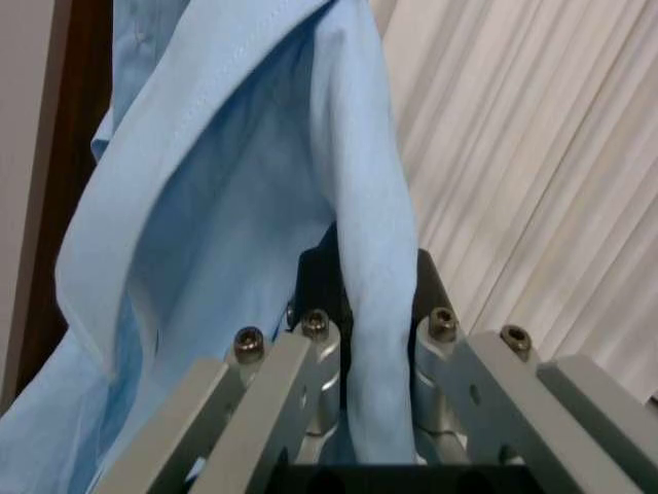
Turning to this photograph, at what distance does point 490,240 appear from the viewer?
0.394 meters

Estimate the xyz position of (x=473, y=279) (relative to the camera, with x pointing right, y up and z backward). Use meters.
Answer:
(0.180, -0.029, -0.406)

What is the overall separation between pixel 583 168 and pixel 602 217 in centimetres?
4.3

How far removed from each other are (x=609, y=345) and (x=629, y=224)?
9.6 cm

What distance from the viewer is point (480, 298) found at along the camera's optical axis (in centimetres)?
40.3

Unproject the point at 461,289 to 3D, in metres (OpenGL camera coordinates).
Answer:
(0.168, -0.039, -0.415)

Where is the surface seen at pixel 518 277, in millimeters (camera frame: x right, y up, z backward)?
(221, -25, -380)

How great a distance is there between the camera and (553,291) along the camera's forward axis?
1.193 ft

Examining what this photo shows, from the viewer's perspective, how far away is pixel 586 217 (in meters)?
0.347

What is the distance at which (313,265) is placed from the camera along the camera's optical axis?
4.72 inches

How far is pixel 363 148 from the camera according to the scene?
0.106 m

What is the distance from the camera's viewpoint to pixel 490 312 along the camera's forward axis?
0.396 m

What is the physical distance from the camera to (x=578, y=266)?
1.156ft

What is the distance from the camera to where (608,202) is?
0.344 metres
